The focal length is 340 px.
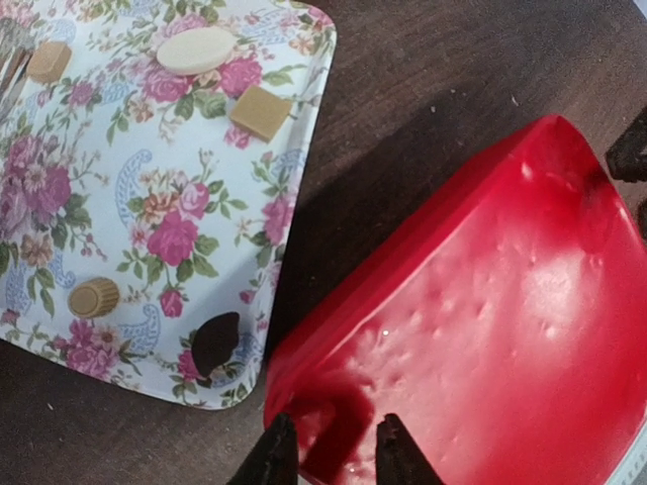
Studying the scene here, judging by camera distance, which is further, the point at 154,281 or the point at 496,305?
the point at 154,281

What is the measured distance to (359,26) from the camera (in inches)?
6.91

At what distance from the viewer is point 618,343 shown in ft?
0.389

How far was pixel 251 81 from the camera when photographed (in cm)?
16.0

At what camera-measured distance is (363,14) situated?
177 mm

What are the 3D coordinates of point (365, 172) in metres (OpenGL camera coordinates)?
(0.017, 0.041, -0.171)

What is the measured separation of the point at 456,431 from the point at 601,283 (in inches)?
3.58

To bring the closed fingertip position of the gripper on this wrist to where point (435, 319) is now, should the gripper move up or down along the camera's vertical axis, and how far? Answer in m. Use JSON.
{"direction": "up", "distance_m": 0.031}

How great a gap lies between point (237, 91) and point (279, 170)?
50 mm

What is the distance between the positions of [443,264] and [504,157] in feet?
0.172

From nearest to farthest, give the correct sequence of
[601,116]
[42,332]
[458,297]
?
[458,297]
[42,332]
[601,116]

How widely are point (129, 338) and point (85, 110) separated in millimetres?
127

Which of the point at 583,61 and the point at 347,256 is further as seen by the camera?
the point at 583,61

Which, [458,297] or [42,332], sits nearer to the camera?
[458,297]

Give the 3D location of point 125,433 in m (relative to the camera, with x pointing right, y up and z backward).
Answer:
(-0.111, -0.098, -0.143)

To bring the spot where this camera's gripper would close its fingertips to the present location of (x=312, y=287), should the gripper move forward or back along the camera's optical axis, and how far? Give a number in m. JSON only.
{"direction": "forward", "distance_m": 0.070}

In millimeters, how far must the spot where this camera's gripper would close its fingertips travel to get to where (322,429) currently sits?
6

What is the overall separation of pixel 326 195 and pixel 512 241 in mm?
91

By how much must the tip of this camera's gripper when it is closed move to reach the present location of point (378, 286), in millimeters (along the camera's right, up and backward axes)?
(13, 42, -12)

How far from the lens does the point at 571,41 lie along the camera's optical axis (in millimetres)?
209

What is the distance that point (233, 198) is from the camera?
156mm

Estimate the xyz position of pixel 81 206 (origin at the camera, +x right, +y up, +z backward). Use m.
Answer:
(-0.130, 0.024, -0.142)

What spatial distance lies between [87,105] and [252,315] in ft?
0.490

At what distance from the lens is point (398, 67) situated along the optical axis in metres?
0.178

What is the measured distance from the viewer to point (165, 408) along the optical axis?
148 millimetres

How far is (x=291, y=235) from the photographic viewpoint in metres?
0.163

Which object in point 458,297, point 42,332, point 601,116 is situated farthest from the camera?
point 601,116
